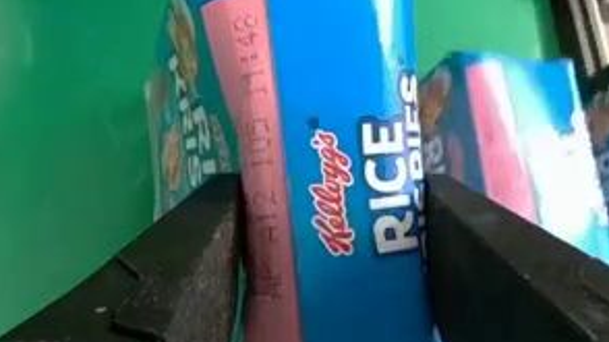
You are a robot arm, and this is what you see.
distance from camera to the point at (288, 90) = 9.4 cm
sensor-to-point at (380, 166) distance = 9.6 cm
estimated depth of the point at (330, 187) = 9.5 cm
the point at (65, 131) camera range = 32.3 cm
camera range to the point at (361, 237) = 9.6 cm
